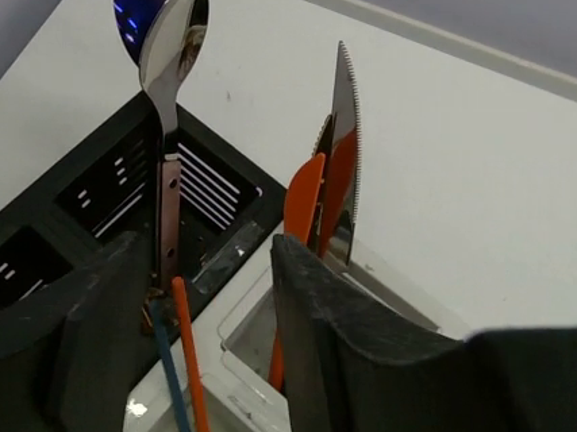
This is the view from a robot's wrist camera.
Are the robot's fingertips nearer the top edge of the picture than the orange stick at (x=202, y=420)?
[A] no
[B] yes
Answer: [B] yes
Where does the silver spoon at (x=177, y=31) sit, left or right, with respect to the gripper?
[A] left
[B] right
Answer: [A] left
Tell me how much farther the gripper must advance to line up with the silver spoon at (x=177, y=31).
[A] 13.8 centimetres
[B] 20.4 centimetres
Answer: [A] 13.8 centimetres
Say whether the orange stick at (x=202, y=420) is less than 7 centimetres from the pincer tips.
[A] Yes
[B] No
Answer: [B] No
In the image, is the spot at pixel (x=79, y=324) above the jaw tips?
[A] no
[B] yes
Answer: [A] no
